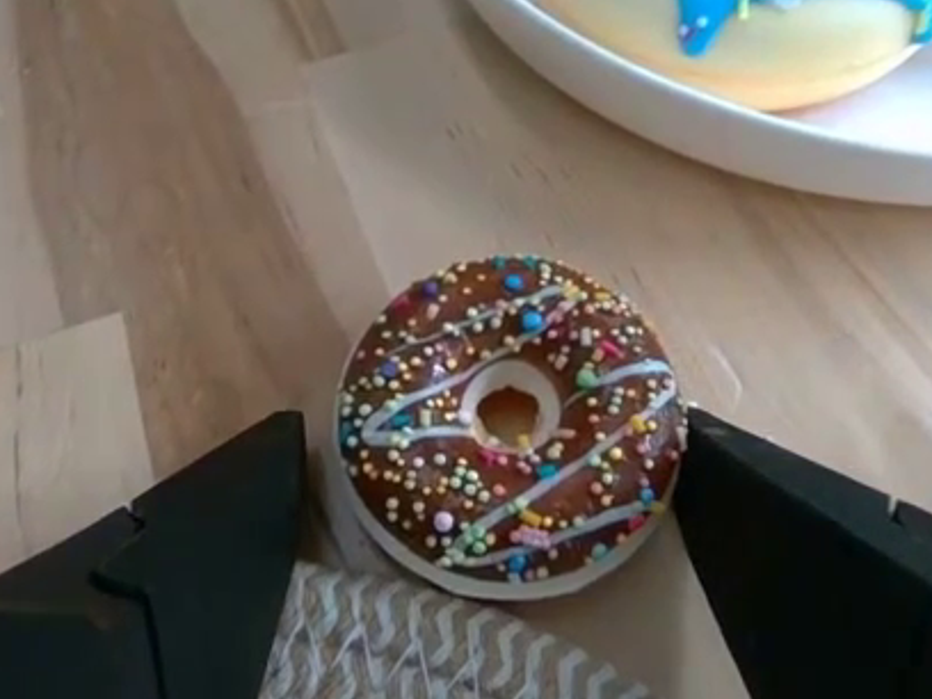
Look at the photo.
- the brown donut seen at 512,517 grip opening: 4.5 cm
